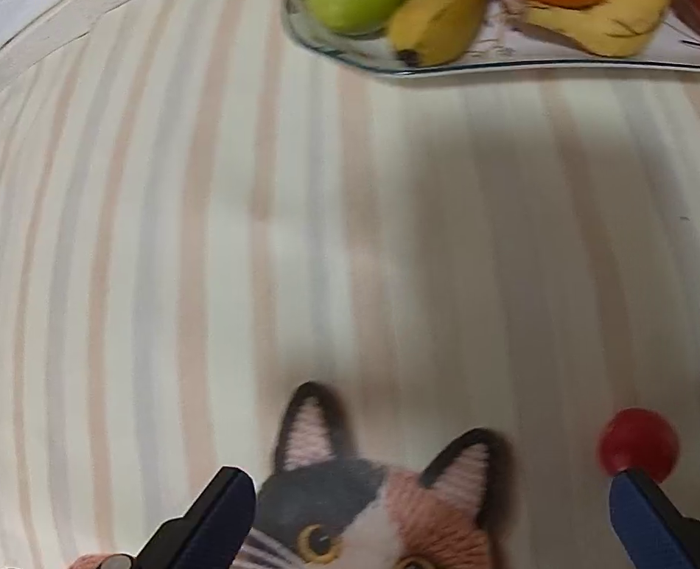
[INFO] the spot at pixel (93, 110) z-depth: 264 mm.
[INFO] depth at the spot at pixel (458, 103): 194 mm.
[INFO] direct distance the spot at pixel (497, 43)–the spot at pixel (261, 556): 254 mm.
